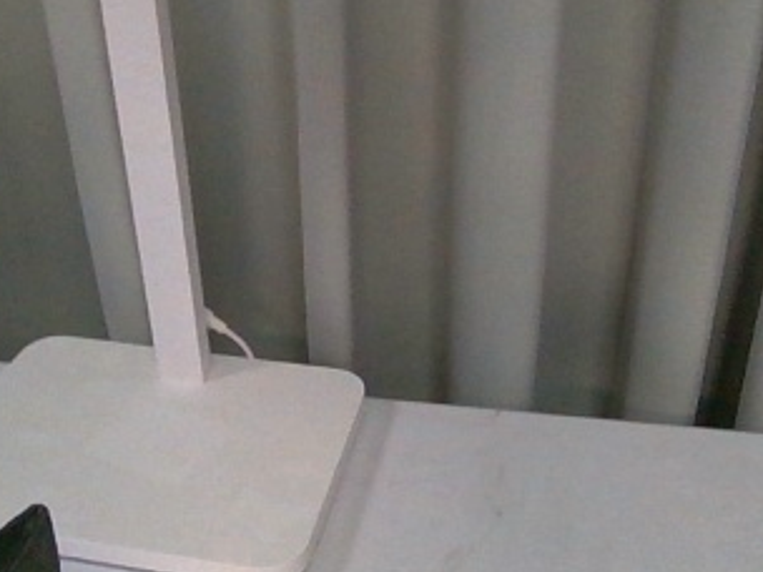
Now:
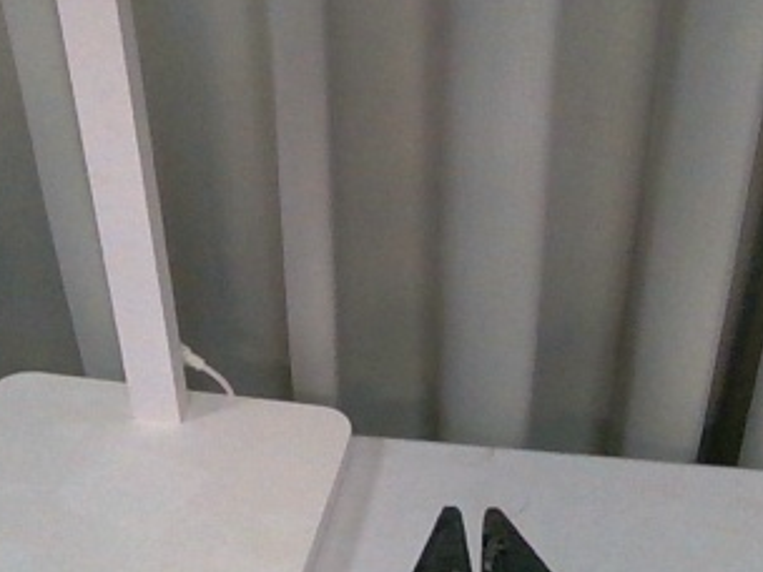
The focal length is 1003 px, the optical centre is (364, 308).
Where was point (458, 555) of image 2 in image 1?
on the gripper
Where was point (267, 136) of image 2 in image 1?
[287, 114]
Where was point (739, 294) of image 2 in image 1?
[733, 269]
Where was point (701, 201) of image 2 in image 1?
[696, 177]
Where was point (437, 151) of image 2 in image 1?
[448, 129]
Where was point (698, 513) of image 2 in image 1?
[692, 471]
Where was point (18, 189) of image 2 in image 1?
[51, 164]
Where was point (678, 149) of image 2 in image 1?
[675, 126]
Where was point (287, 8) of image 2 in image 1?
out of view
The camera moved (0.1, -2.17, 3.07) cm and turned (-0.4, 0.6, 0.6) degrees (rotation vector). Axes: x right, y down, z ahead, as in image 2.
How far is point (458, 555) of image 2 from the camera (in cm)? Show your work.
Match in image 1: it moves with the camera, so can't triangulate
Estimated depth ~ 9.2 cm
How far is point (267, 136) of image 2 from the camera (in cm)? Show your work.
Match in image 1: (287, 114)
Lens distortion: small
With the camera's turn undone = (287, 114) rotated by (0.4, -0.6, -0.6) degrees = (274, 107)
Shift in y = 107 - 136 = -29 px
Pixels from centre = 107 - 308 = -201 px
Depth = (focal length * move down - pixels from centre * move ahead) / shift = (1003 * (-2.17) - (-201) * 3.07) / (-29) = (-2176.51 - (-617.07)) / (-29) = -1559.44 / (-29) = 53.8 cm
